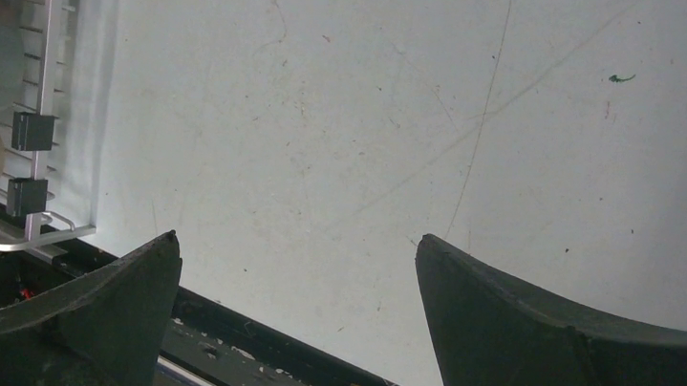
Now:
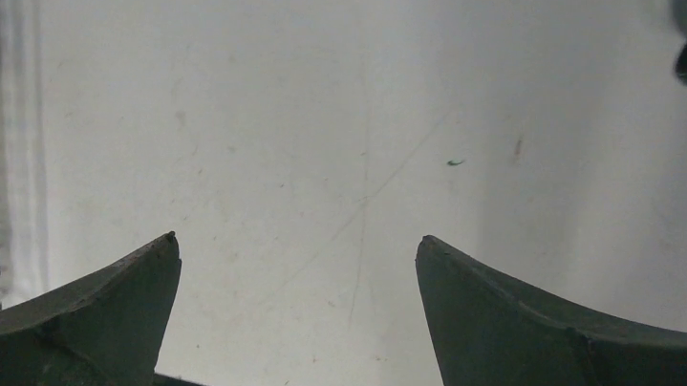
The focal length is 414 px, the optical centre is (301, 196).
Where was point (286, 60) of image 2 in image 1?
out of view
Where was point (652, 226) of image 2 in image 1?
out of view
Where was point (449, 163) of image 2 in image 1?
[612, 79]
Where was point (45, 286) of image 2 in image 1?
[94, 180]
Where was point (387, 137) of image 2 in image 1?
[531, 36]
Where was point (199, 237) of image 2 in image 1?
[269, 142]
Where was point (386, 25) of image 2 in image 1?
out of view
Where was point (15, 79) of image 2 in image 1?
out of view
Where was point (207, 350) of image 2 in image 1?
[255, 275]
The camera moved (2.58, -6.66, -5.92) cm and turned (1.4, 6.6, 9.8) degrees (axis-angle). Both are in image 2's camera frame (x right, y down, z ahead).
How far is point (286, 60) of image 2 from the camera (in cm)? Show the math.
Match in image 1: out of view, so can't triangulate
Estimated depth: about 34.1 cm
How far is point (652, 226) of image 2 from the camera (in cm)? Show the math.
Match in image 1: out of view, so can't triangulate
Estimated depth: about 29.6 cm
